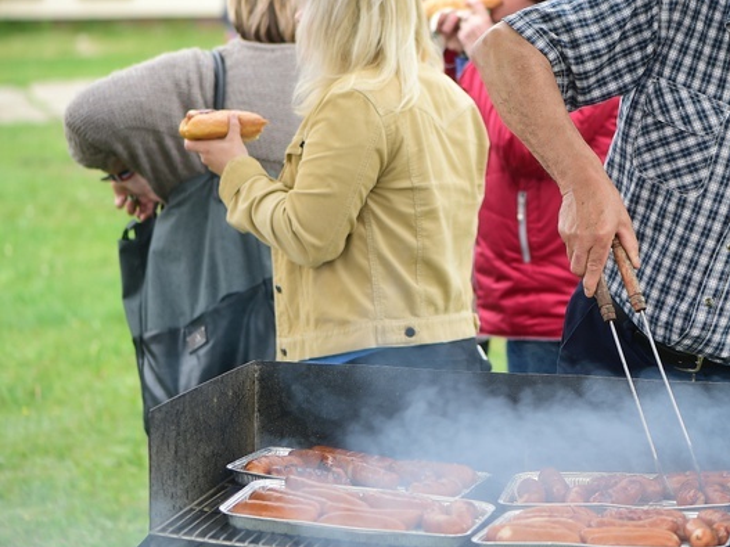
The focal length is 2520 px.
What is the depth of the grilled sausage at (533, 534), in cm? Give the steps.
Endpoints: (487, 532), (580, 534)
Real size ≈ 18.8 cm
Size in the image = √((580 - 487)² + (534 - 532)²) = 93 px
Depth = focal length × real size / size in the image = 2520 × 18.8 / 93 = 509.4 cm
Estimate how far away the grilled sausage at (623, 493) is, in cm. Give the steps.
Endpoints: (608, 491), (643, 491)
Real size ≈ 7.8 cm
Size in the image = 643 - 608 = 35 px
Depth = focal length × real size / size in the image = 2520 × 7.8 / 35 = 561.6 cm
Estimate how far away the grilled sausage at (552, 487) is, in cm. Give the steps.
Endpoints: (552, 468), (552, 501)
Real size ≈ 7.5 cm
Size in the image = 501 - 468 = 33 px
Depth = focal length × real size / size in the image = 2520 × 7.5 / 33 = 572.7 cm
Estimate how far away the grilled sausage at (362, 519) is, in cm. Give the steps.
Endpoints: (318, 519), (406, 526)
Real size ≈ 18.6 cm
Size in the image = √((406 - 318)² + (526 - 519)²) = 88 px
Depth = focal length × real size / size in the image = 2520 × 18.6 / 88 = 532.6 cm
